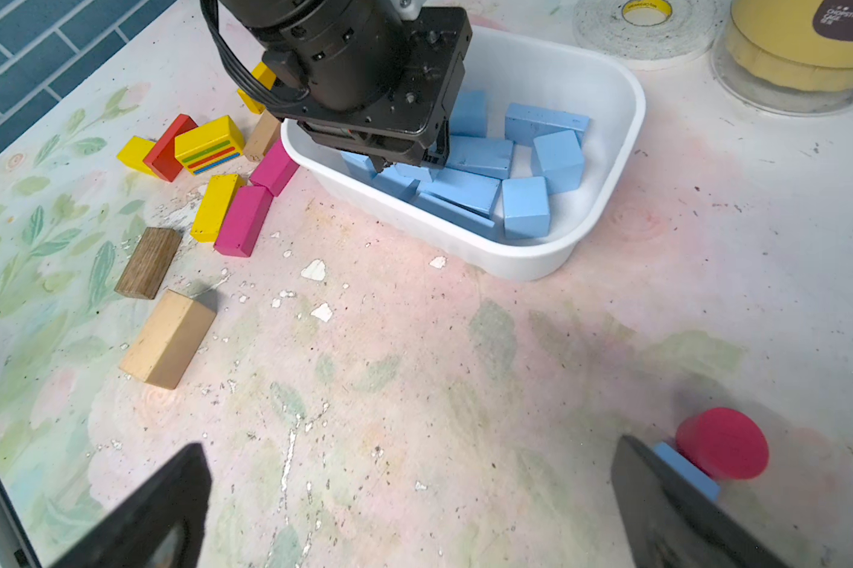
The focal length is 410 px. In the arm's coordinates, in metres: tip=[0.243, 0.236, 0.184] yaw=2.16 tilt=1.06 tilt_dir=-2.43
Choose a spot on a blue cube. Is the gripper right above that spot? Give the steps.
Blue cube: pixel (557, 156)
Spot straight below the gripper: (467, 490)
Error right in the image ~ 0.084 m
Error up in the image ~ 0.190 m
Image right, in the arm's axes = (cos(yaw), sin(yaw)) = (cos(2.16), sin(2.16)) = (-0.556, 0.831)
Image up, in the arm's axes = (-sin(yaw), cos(yaw)) = (-0.831, -0.556)
Move = error right * image right + error up * image up = 0.084 * (-0.556, 0.831) + 0.190 * (-0.831, -0.556) = (-0.205, -0.036) m
New position = tip + move = (0.243, 0.236) + (-0.205, -0.036) = (0.038, 0.200) m
Length of the move = sqrt((-0.205)**2 + (-0.036)**2) = 0.208 m
Lined up (within 0.02 m)? 0.208 >= 0.02, so no
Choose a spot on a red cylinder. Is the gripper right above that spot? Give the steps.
Red cylinder: pixel (722, 442)
Spot straight below the gripper: (467, 490)
Error right in the image ~ 0.128 m
Error up in the image ~ 0.017 m
Image right, in the arm's axes = (cos(yaw), sin(yaw)) = (cos(2.16), sin(2.16)) = (-0.556, 0.831)
Image up, in the arm's axes = (-sin(yaw), cos(yaw)) = (-0.831, -0.556)
Move = error right * image right + error up * image up = 0.128 * (-0.556, 0.831) + 0.017 * (-0.831, -0.556) = (-0.085, 0.097) m
New position = tip + move = (0.243, 0.236) + (-0.085, 0.097) = (0.158, 0.333) m
Length of the move = sqrt((-0.085)**2 + 0.097**2) = 0.129 m
Lined up (within 0.02 m)? 0.129 >= 0.02, so no
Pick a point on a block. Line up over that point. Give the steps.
Block: pixel (159, 357)
Spot straight below the gripper: (467, 490)
Error right in the image ~ -0.210 m
Error up in the image ~ 0.074 m
Image right, in the arm's axes = (cos(yaw), sin(yaw)) = (cos(2.16), sin(2.16)) = (-0.556, 0.831)
Image up, in the arm's axes = (-sin(yaw), cos(yaw)) = (-0.831, -0.556)
Move = error right * image right + error up * image up = -0.210 * (-0.556, 0.831) + 0.074 * (-0.831, -0.556) = (0.055, -0.216) m
New position = tip + move = (0.243, 0.236) + (0.055, -0.216) = (0.298, 0.020) m
Length of the move = sqrt(0.055**2 + (-0.216)**2) = 0.223 m
Lined up before the move (within 0.02 m)? 0.223 >= 0.02, so no
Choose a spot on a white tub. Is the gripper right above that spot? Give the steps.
White tub: pixel (529, 70)
Spot straight below the gripper: (467, 490)
Error right in the image ~ 0.075 m
Error up in the image ~ 0.265 m
Image right, in the arm's axes = (cos(yaw), sin(yaw)) = (cos(2.16), sin(2.16)) = (-0.556, 0.831)
Image up, in the arm's axes = (-sin(yaw), cos(yaw)) = (-0.831, -0.556)
Move = error right * image right + error up * image up = 0.075 * (-0.556, 0.831) + 0.265 * (-0.831, -0.556) = (-0.262, -0.085) m
New position = tip + move = (0.243, 0.236) + (-0.262, -0.085) = (-0.019, 0.151) m
Length of the move = sqrt((-0.262)**2 + (-0.085)**2) = 0.275 m
Lined up (within 0.02 m)? 0.275 >= 0.02, so no
